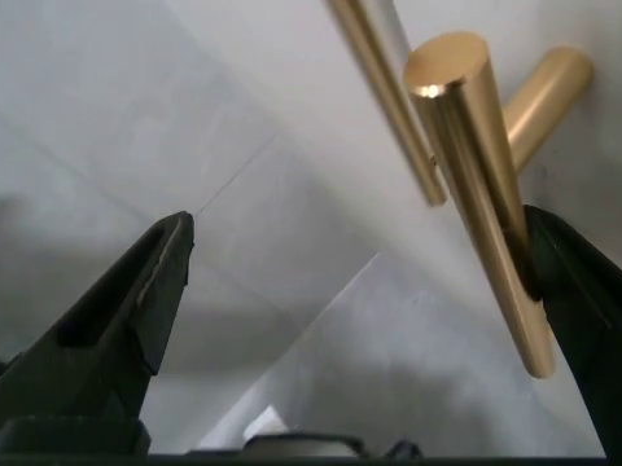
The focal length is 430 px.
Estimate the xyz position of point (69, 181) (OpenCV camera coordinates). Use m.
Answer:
(-0.286, -0.061, 0.509)

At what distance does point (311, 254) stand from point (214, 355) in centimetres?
25.9

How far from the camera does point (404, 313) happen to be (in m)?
0.79

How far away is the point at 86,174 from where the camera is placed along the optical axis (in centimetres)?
51.4

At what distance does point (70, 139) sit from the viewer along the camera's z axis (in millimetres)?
498

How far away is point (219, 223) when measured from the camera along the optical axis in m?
0.62

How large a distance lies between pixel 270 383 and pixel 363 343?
0.22 meters

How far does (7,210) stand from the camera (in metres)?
0.49

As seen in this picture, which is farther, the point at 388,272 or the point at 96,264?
the point at 388,272

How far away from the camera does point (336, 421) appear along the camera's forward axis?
775mm

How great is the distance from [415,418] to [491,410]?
0.12 m

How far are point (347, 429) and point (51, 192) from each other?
1.981 feet

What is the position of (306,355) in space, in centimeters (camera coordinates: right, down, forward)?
(-0.8, 24.9, 86.4)

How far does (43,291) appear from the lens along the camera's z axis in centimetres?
56.0

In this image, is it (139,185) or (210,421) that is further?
(210,421)

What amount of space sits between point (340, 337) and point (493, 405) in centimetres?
30.6

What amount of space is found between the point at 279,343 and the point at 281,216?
0.31 m

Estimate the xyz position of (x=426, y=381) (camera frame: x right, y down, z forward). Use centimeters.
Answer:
(19.9, 25.3, 71.5)

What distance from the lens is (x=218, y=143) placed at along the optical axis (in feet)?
1.88

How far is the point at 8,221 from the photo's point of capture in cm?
49.9

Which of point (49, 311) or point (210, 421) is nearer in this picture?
point (49, 311)
